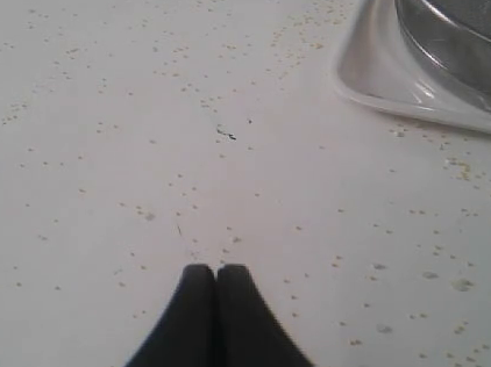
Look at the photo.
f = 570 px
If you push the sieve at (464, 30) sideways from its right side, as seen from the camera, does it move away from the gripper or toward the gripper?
toward the gripper

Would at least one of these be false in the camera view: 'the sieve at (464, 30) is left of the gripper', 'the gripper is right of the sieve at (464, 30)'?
yes

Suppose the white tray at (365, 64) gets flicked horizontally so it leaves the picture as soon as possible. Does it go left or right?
right

